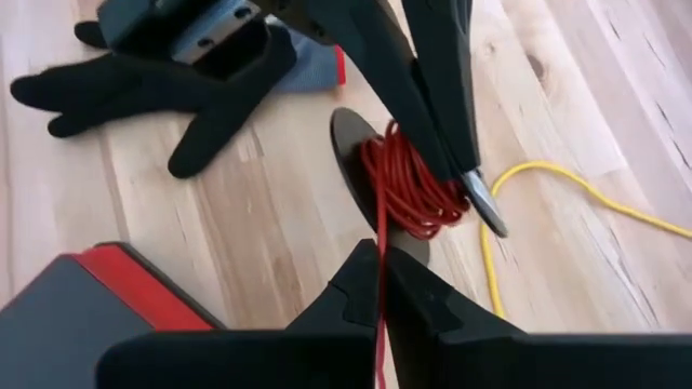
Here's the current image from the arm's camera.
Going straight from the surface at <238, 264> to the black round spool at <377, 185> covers 7 in.
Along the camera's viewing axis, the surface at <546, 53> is 12 in out.
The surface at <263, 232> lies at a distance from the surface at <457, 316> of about 8 in.
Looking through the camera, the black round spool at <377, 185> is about 4 in away.
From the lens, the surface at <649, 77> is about 13 in away.
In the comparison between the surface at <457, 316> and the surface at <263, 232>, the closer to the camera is the surface at <457, 316>.
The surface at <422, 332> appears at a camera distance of 3 in.
